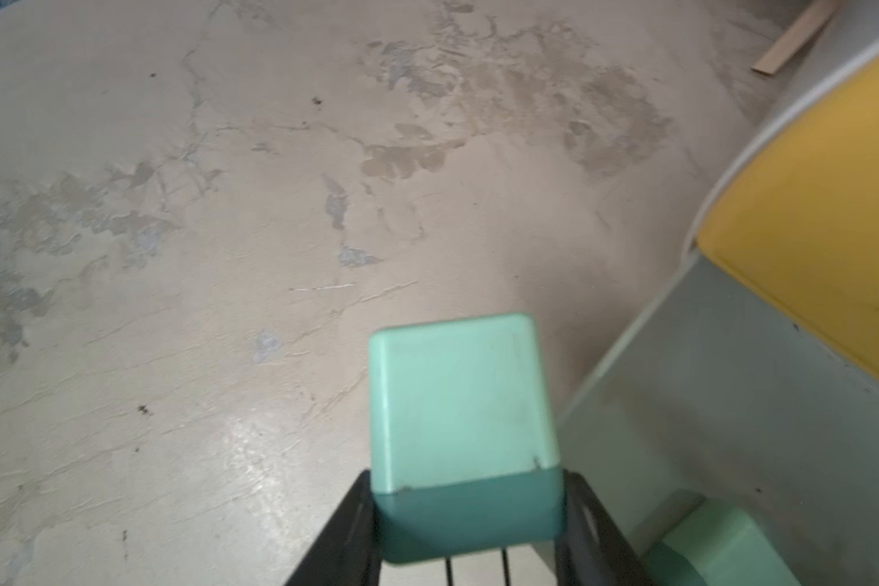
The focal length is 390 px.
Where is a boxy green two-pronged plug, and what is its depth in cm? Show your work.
Location: (464, 446)
Edge pixels: (371, 449), (553, 425)
Size in pixels = √((553 − 371)² + (449 − 425)²) = 184 px
Physical size ≈ 3.9 cm
Depth = focal length × physical size / size in pixels = 390 × 3.9 / 184 = 8.3 cm
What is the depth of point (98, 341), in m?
0.23
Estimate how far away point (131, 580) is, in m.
0.19
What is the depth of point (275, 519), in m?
0.20
